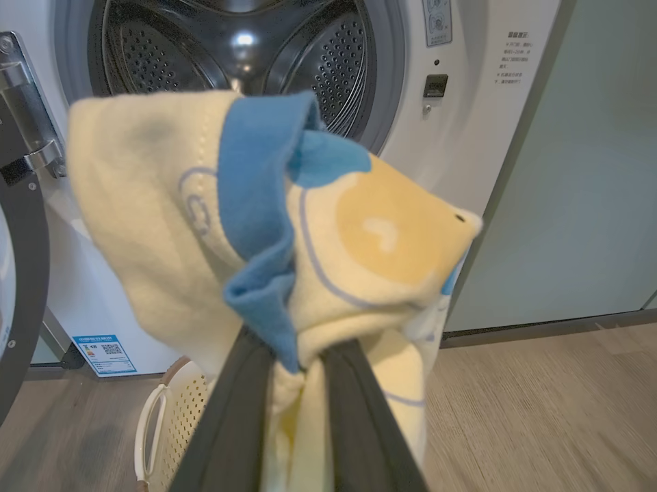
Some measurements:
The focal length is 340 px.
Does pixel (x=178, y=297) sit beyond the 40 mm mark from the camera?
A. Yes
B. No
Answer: A. Yes
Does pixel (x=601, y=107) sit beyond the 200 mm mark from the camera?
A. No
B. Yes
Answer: B. Yes
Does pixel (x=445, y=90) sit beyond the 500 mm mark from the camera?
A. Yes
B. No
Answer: B. No
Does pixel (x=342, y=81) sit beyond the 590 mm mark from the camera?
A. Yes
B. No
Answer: B. No
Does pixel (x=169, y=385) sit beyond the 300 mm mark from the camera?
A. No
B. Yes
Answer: B. Yes
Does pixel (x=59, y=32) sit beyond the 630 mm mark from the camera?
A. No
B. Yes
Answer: A. No
